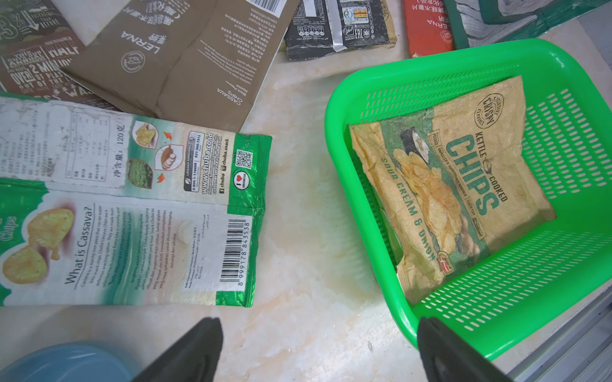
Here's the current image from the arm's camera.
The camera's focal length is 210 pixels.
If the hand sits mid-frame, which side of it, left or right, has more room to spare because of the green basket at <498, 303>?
Left.

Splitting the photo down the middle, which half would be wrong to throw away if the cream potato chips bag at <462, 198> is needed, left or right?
Right.

